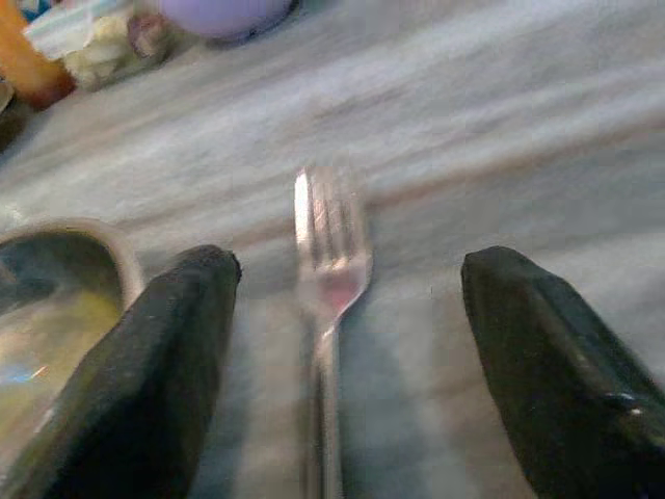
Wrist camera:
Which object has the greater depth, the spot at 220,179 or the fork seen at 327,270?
spot at 220,179
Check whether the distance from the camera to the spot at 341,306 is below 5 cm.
nope
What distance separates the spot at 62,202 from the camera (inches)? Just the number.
9.6
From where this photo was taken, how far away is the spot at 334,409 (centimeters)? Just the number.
9.9
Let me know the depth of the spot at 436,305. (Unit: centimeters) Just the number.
11.0
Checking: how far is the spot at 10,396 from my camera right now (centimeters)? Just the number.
13.1
